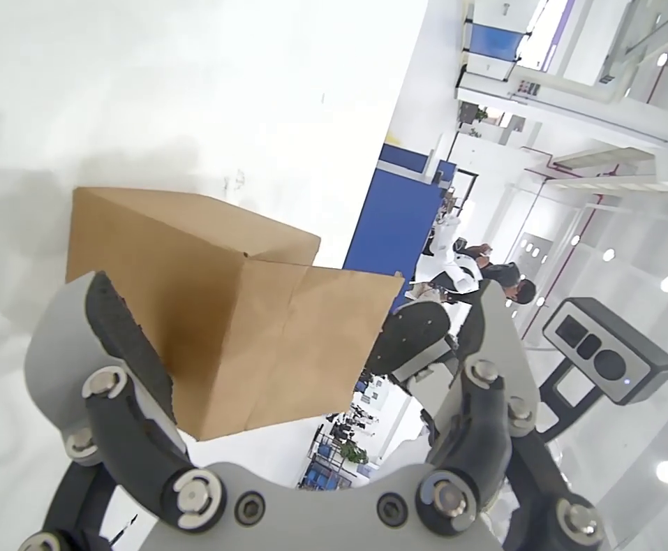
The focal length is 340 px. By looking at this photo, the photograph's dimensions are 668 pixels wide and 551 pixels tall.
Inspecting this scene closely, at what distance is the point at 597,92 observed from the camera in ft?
15.362

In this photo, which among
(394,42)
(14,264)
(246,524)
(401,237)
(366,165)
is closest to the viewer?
(246,524)

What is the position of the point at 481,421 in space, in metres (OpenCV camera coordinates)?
(0.033, 0.033, 0.075)

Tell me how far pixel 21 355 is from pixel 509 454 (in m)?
0.177

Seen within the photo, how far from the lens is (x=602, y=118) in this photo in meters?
4.677

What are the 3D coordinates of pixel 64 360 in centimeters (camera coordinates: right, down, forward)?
(-6.1, 1.9, 7.1)

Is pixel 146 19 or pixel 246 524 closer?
pixel 246 524

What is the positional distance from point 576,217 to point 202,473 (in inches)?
316.83

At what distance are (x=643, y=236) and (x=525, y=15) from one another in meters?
3.893

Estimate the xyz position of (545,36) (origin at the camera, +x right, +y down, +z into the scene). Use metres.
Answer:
(3.188, -3.597, 4.894)

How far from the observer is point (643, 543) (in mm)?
3622

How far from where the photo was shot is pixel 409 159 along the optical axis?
2689 millimetres

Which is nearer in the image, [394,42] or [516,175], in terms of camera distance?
[394,42]

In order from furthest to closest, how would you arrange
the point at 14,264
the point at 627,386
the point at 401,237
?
the point at 401,237 > the point at 627,386 > the point at 14,264

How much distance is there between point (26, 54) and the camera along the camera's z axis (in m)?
0.092

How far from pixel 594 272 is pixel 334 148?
7336mm

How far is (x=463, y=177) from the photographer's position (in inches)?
153.03

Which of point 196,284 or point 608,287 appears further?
point 608,287

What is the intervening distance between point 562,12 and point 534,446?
6952 millimetres

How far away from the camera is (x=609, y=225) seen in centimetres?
603.8

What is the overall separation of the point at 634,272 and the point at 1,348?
713.4 centimetres

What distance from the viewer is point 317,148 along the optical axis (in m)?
0.333

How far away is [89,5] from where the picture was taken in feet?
0.339
